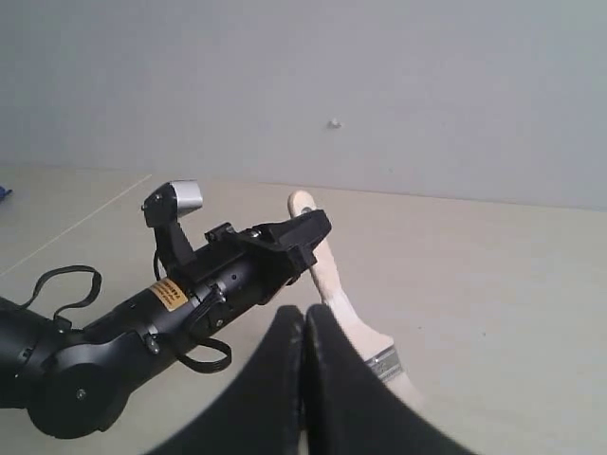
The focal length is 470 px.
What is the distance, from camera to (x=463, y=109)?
624 millimetres

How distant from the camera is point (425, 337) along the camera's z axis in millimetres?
495

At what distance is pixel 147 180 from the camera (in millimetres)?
979

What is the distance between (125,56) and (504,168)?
0.66 m

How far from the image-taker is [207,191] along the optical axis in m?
0.90

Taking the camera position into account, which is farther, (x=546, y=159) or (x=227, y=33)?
(x=227, y=33)

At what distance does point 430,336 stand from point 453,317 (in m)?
0.04

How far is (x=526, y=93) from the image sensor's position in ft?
1.89

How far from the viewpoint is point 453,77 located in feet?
1.99

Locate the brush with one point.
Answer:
[379, 361]

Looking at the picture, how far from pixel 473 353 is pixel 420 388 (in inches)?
2.62

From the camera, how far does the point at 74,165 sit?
1120mm

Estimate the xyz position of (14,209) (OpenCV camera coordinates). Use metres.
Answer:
(-0.612, 0.004, 1.005)

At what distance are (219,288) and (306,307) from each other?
0.24 metres

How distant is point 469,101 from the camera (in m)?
0.61

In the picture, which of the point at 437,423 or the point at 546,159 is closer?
the point at 437,423

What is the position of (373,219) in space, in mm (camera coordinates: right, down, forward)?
(107, 17, 701)

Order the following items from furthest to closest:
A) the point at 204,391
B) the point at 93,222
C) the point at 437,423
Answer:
1. the point at 93,222
2. the point at 204,391
3. the point at 437,423
